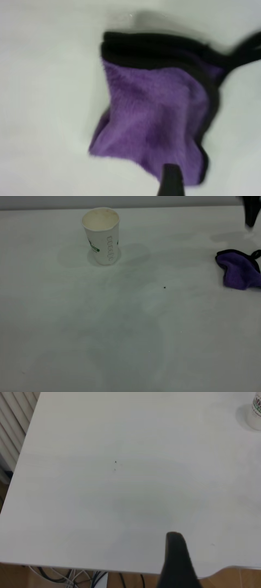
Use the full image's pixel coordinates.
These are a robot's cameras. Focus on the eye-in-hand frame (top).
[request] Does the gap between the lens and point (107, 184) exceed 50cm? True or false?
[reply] false
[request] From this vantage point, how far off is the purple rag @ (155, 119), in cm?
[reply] 22.9cm
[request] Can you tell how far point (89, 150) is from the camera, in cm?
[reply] 24.3cm
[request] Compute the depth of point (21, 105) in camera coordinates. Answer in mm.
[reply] 240mm
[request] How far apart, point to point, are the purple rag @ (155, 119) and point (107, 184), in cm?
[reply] 9.5cm
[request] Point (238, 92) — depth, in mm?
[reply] 235mm
